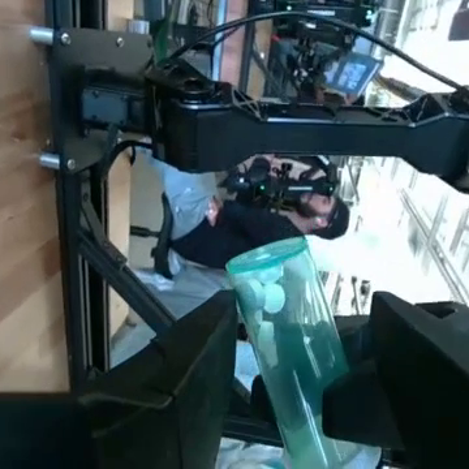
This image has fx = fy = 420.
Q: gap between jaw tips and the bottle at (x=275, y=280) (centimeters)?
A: 1.2 centimeters
